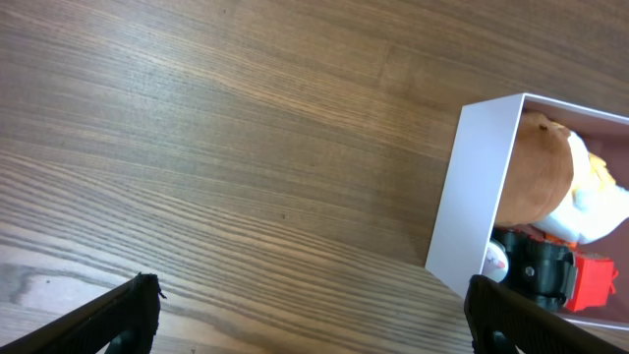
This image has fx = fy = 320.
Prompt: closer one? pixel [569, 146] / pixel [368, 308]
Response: pixel [569, 146]

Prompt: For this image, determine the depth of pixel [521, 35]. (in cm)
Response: 35.8

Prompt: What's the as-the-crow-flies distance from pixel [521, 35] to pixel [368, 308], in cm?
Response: 35.6

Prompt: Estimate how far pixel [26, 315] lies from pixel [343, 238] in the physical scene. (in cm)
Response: 33.6

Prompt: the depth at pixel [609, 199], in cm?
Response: 31.0

